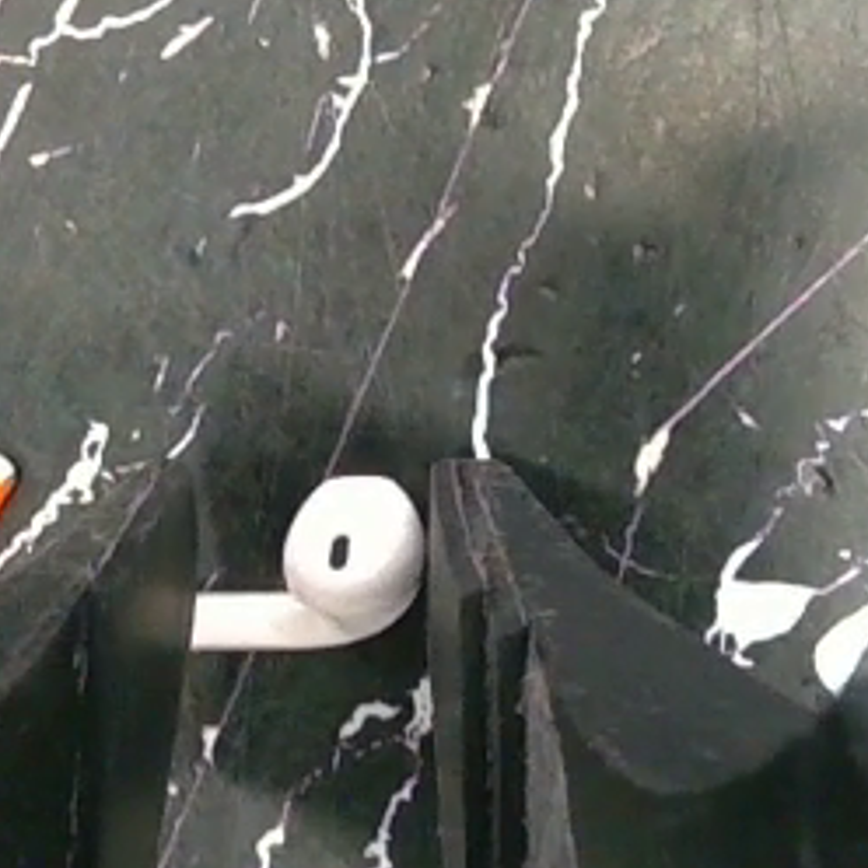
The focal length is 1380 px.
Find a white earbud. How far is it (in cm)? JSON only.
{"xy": [355, 547], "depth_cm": 15.0}
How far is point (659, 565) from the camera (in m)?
0.15
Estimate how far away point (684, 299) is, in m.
0.15
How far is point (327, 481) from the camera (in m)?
0.16
